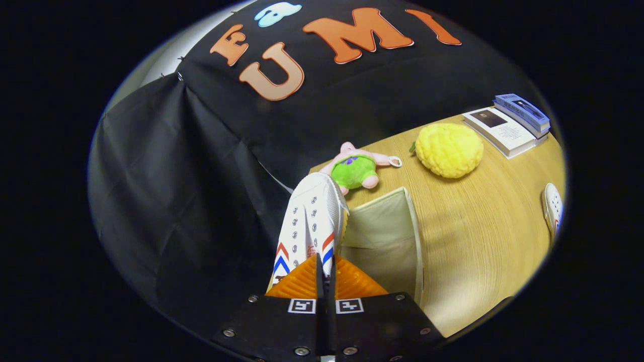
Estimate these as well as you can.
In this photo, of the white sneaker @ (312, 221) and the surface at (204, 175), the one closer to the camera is the white sneaker @ (312, 221).
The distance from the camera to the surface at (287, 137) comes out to 31 in.
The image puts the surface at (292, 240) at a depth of 6 in.
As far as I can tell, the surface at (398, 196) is 8 in from the camera.
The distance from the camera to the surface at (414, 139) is 20 in.
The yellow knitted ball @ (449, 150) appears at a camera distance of 10 in.
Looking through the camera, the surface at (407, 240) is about 10 in away.
